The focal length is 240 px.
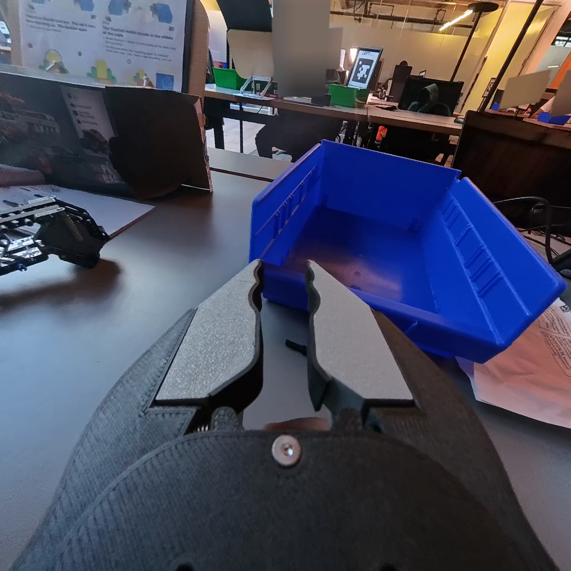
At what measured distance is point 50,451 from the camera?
140 mm

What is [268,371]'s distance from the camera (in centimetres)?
19.3

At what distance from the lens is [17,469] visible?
133mm

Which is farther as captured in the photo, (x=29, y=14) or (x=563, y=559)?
(x=29, y=14)

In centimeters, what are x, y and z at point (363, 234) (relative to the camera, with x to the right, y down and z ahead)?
(12.4, -8.1, 38.0)

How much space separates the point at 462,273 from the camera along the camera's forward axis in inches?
9.81

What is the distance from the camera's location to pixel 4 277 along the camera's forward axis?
234mm

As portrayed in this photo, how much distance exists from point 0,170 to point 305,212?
45.4 cm

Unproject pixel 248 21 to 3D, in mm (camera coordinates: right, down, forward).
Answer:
(-194, -1381, 1255)

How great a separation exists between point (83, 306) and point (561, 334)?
0.468 metres

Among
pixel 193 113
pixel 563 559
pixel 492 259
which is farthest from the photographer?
pixel 193 113

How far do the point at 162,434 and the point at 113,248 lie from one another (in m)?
0.302

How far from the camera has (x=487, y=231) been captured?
0.237m

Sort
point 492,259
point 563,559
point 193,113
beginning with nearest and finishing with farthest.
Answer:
point 563,559 → point 492,259 → point 193,113

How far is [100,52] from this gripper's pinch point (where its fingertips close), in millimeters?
554

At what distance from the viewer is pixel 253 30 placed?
128.6 cm

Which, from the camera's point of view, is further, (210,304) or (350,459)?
(210,304)

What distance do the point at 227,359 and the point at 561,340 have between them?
33.7 cm

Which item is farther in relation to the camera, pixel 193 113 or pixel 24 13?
pixel 24 13

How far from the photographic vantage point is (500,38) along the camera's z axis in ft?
14.282

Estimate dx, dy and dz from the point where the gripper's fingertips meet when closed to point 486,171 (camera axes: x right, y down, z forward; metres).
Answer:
(0.442, -0.236, 0.374)

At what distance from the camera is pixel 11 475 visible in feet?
0.429

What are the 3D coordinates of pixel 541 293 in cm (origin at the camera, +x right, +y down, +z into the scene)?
(17.1, 0.5, 16.0)

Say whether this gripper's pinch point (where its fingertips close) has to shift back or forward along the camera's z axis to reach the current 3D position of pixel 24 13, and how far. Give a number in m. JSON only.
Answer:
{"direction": "forward", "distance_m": 0.247}

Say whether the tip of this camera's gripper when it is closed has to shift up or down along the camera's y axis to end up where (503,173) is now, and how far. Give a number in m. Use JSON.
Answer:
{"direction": "up", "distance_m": 0.228}

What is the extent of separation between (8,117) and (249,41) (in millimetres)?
1522

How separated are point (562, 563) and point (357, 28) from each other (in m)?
7.028
